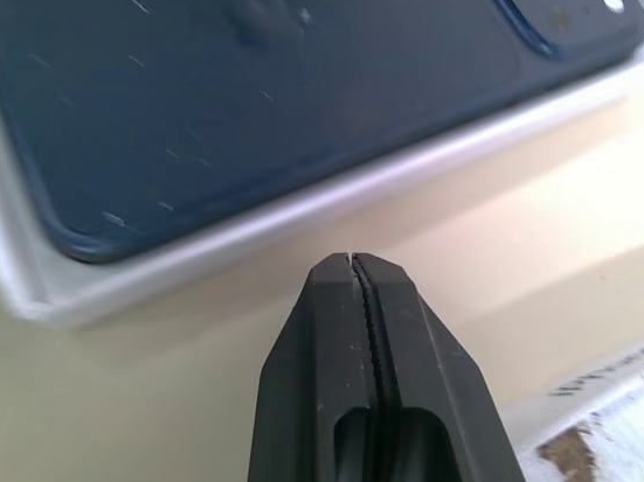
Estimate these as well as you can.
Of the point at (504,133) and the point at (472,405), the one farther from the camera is the point at (504,133).
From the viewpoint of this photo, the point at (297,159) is 0.093m away.
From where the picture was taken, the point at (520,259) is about 0.115m away.
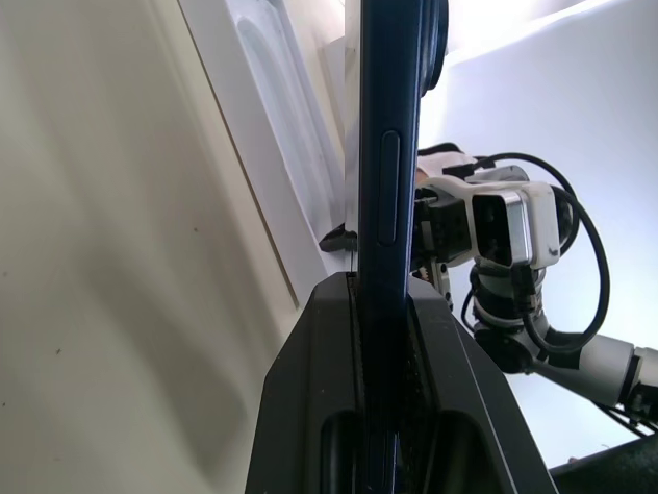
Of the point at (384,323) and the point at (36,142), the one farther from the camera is the point at (36,142).
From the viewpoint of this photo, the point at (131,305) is 0.116m away.
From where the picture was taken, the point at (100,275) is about 0.109m away.
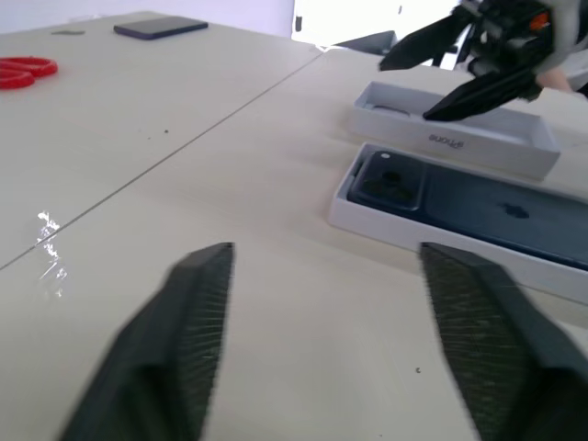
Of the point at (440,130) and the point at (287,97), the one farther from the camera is the point at (287,97).
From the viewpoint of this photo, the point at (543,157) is 0.293m away.
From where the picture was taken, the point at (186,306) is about 0.068m away.
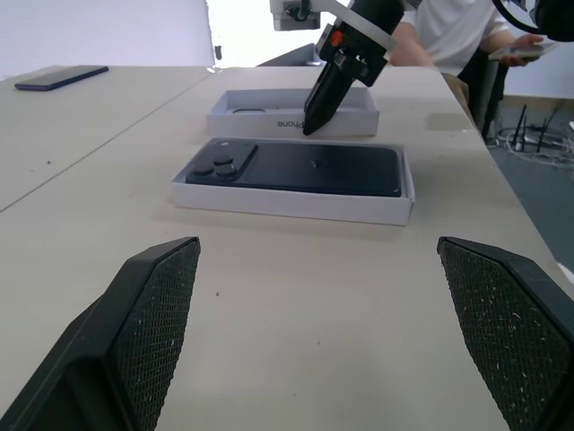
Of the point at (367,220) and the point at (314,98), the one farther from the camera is the point at (314,98).
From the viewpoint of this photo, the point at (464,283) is 0.090m away.
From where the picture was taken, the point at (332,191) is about 0.235m away.
